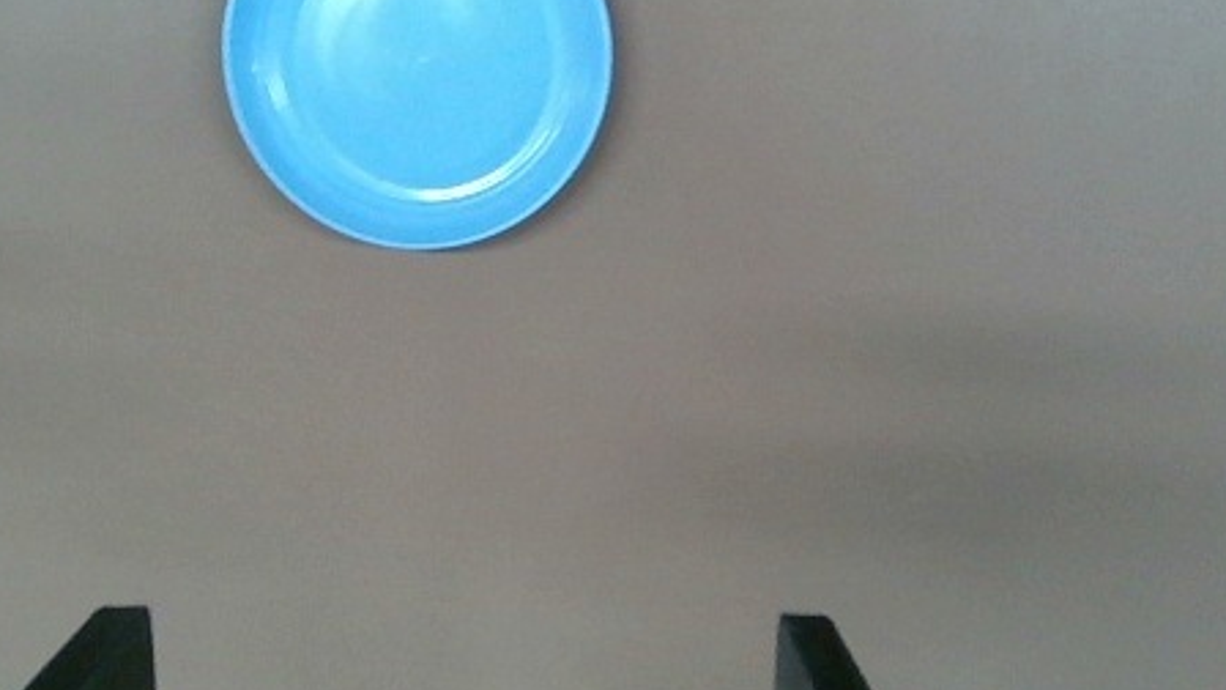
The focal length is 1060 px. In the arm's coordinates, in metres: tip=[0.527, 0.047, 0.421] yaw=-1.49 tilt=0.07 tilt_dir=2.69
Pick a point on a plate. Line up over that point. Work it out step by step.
Plate: at (414, 20)
Spot straight below the gripper: (546, 223)
Gap right in the picture: about -0.068 m
Gap up in the picture: about 0.110 m
Picture right, in the arm's axes = (cos(yaw), sin(yaw)) = (cos(-1.49), sin(-1.49)) = (0.081, -0.997)
Picture up, in the arm's axes = (-sin(yaw), cos(yaw)) = (0.997, 0.081)
Move = gap right * picture right + gap up * picture up = -0.068 * (0.081, -0.997) + 0.110 * (0.997, 0.081) = (0.104, 0.077) m
Target = tip + move = (0.527, 0.047) + (0.104, 0.077) = (0.631, 0.124) m
Length of the move = sqrt(0.104^2 + 0.077^2) = 0.129 m
Lined up already (within 0.02 m)? 0.129 >= 0.02, so no
